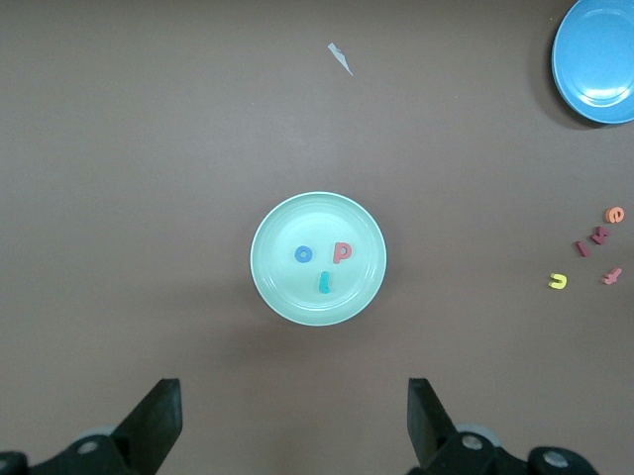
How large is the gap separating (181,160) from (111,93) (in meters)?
0.132

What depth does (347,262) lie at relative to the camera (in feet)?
1.910

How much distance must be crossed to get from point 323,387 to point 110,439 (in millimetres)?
534

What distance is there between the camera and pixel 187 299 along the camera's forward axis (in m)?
0.574

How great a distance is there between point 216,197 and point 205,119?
0.112 m

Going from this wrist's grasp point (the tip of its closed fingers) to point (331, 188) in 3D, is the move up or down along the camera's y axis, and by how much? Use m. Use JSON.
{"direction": "up", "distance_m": 0.142}

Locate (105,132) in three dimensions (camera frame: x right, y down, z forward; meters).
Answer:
(-0.303, -0.155, 0.538)

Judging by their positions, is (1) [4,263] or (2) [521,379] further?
(2) [521,379]

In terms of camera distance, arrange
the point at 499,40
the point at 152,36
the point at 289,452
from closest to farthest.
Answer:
the point at 152,36, the point at 499,40, the point at 289,452

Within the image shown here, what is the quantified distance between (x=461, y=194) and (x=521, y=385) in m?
0.337

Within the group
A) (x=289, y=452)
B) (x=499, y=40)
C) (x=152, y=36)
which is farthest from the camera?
(x=289, y=452)

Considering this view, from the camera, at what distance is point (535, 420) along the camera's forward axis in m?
0.644

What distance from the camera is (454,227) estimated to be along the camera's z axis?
0.595 meters

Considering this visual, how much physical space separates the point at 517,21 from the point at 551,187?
0.256m

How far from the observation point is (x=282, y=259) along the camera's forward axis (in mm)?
574

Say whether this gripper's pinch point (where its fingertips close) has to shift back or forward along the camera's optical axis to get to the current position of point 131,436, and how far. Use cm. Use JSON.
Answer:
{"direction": "back", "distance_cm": 5.1}

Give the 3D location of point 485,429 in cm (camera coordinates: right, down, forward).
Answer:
(27.7, 31.5, 63.7)

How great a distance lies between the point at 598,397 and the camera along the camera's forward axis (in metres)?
0.649

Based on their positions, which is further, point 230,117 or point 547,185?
point 547,185

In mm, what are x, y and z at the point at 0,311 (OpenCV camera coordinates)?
(-465, 101, 554)

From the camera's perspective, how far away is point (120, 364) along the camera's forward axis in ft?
1.892

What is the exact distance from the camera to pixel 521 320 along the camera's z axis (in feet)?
2.040

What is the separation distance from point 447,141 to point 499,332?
1.050ft

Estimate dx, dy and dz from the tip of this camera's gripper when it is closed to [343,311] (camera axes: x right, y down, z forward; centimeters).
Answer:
(4.5, 4.1, 41.0)

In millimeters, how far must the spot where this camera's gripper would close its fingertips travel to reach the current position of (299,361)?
453

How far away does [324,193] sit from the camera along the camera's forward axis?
54.6 centimetres

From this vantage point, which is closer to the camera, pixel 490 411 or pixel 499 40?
pixel 499 40
